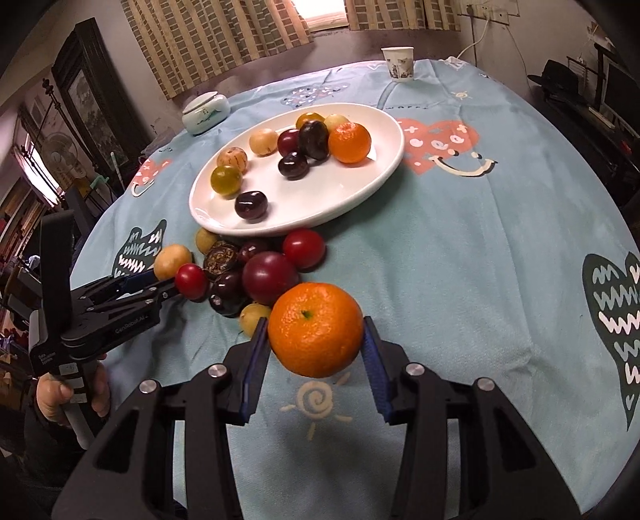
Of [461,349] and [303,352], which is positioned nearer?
[303,352]

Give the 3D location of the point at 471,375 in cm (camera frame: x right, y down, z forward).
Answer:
(9.2, 6.8, 11.4)

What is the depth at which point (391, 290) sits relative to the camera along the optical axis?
0.164 meters

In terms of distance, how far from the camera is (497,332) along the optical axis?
0.121 m

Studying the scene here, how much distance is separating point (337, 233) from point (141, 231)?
324 millimetres

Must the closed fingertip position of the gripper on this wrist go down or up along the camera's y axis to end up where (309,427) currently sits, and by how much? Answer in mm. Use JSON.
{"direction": "down", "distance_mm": 64}

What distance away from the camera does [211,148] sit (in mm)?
429

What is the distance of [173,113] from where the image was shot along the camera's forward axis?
1.169 meters

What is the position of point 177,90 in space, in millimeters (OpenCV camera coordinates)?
(-793, -971, 974)

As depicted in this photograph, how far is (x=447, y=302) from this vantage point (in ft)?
0.478

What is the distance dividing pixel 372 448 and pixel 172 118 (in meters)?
1.797

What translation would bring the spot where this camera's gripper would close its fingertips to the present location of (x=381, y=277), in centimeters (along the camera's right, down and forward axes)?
(4.5, -2.5, 4.2)

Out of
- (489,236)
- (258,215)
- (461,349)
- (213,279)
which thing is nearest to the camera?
(461,349)

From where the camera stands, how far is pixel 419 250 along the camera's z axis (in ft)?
0.577

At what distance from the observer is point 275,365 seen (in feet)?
0.504

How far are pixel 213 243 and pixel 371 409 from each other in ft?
0.653

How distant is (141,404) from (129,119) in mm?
1876

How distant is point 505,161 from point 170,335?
1.283ft

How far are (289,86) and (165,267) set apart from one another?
0.610 meters

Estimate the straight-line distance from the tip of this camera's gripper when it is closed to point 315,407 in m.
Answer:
0.053

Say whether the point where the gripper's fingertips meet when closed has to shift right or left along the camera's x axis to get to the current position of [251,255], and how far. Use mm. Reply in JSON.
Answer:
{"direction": "left", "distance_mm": 52}

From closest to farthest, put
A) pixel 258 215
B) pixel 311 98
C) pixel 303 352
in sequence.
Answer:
pixel 303 352
pixel 258 215
pixel 311 98

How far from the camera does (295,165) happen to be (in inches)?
9.78

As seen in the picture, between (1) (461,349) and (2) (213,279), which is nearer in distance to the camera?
(1) (461,349)

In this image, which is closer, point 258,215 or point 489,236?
point 489,236

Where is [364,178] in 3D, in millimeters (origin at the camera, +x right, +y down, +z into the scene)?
(47, -82, 230)

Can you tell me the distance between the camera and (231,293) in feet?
0.565
